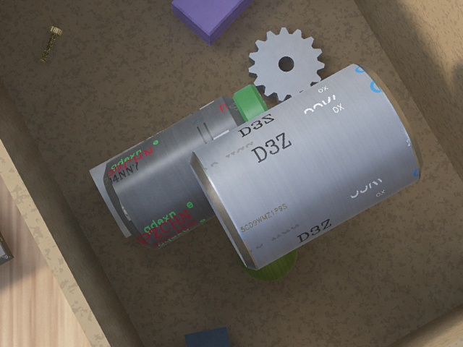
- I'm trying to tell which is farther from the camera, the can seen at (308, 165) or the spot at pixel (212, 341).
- The spot at pixel (212, 341).
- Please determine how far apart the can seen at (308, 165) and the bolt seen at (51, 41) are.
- 10.6 inches.
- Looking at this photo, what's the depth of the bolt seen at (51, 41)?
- 29.6 inches.
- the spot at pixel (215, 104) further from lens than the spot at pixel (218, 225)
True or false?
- False.
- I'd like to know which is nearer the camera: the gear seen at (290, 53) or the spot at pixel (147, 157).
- The spot at pixel (147, 157).
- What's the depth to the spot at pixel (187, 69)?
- 29.7 inches.
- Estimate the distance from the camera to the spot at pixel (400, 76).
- 29.6 inches.
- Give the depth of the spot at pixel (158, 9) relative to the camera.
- 30.0 inches.
